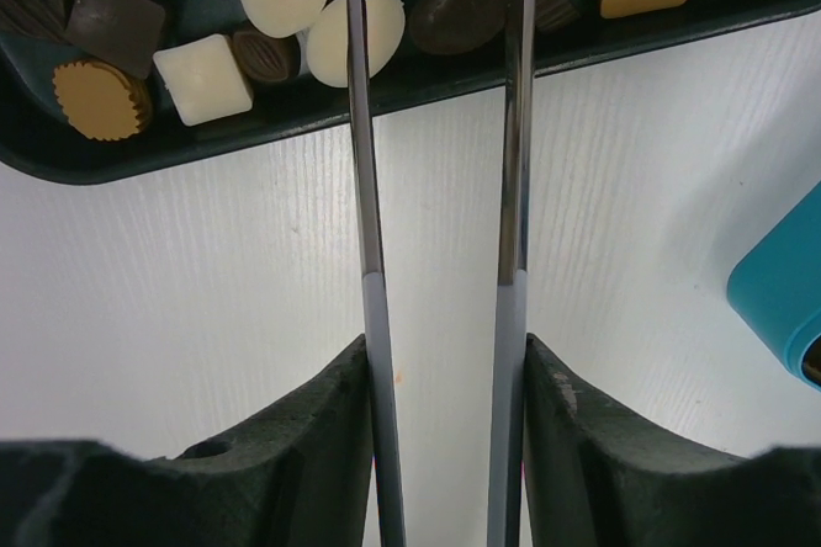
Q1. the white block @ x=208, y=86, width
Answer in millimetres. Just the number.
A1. 27

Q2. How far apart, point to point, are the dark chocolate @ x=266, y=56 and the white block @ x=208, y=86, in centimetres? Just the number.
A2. 2.4

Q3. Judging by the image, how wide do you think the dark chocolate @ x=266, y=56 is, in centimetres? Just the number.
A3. 1.6

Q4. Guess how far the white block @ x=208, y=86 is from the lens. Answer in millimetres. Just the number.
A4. 192

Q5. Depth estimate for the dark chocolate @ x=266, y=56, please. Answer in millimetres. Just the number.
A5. 190

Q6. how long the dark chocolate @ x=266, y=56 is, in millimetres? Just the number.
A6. 23

